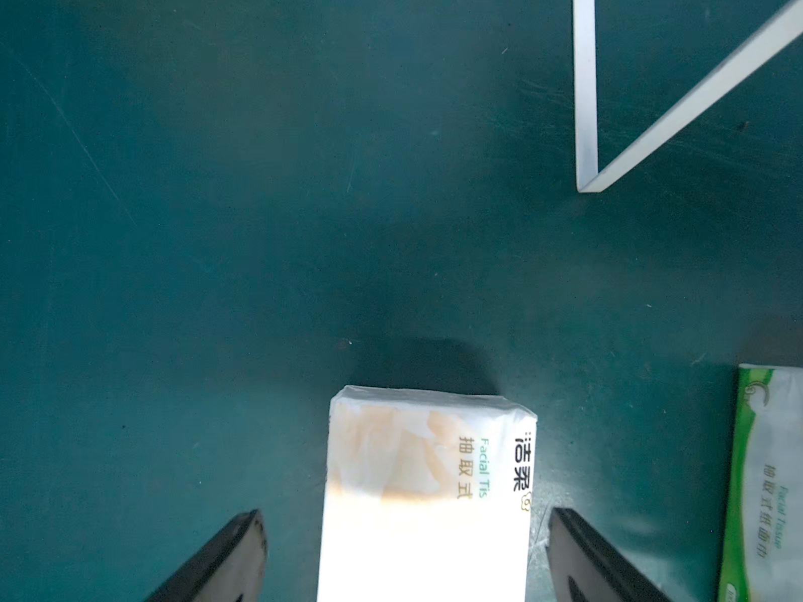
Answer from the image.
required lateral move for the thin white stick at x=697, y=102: right
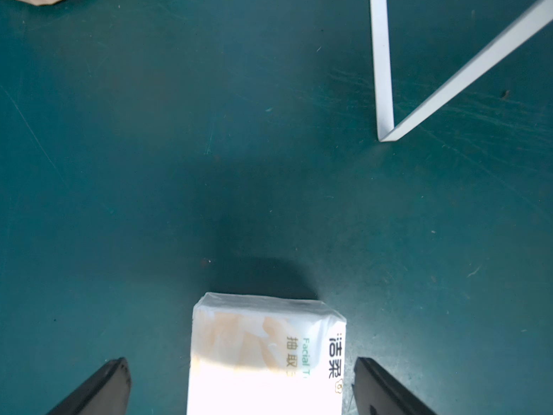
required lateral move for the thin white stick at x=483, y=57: right
